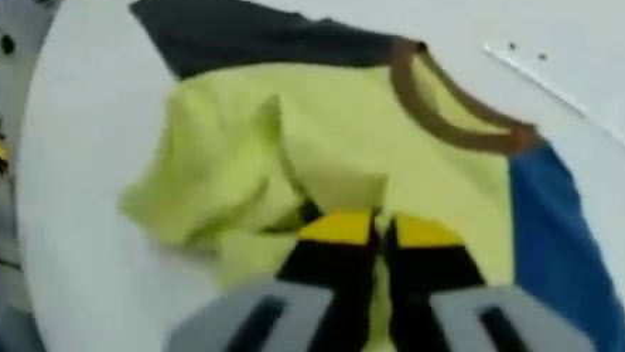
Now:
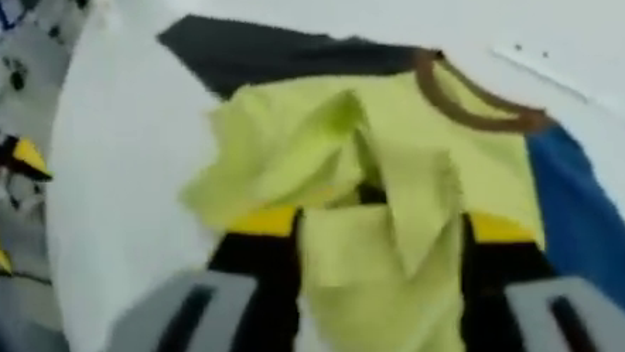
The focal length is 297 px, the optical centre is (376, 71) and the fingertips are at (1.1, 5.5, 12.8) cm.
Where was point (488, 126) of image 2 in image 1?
[468, 142]
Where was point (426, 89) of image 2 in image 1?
[400, 91]
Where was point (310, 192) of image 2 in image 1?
[250, 207]
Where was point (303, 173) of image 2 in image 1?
[243, 184]
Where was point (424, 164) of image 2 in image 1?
[386, 185]
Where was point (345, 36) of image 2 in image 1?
[319, 17]
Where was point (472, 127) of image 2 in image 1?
[450, 142]
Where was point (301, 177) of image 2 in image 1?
[241, 189]
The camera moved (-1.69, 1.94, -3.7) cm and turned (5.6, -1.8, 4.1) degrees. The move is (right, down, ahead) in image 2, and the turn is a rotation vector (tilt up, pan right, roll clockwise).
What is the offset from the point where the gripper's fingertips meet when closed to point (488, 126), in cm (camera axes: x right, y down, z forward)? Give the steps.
Same point in image 1: (468, 142)
Lens distortion: small
With the camera's turn undone = (468, 142) rotated by (-5.6, 1.8, -4.1) degrees = (487, 167)
Parallax in y = 167 - 126 = 41 px
Pixels from centre = 167 - 71 = 96 px
Depth = (focal length × move down - pixels from centre × move ahead) / parallax = (297 × 1.94 - 96 × (-3.7)) / 41 = (576.18 - (-355.2)) / 41 = 931.38 / 41 = 22.7 cm
Right of the camera ≈ 9.1 cm
Down from the camera ≈ 4.5 cm
From the fingertips = (right, down, depth) - fingertips = (9.1, 4.5, 22.7) - (1.1, 5.5, 12.8) = (8.0, -1.0, 9.9) cm
If I closed now, would that point be between the fingertips? no
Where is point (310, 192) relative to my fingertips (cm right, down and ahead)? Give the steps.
Same point in image 1: (250, 207)
Lens distortion: too large to triangulate
Depth ≈ 16.8 cm
Right of the camera ≈ -4.1 cm
Down from the camera ≈ 7.4 cm
From the fingertips = (right, down, depth) - fingertips = (-4.1, 7.4, 16.8) - (1.1, 5.5, 12.8) = (-5.2, 1.9, 4.0) cm
If I closed now, would that point be between the fingertips? no
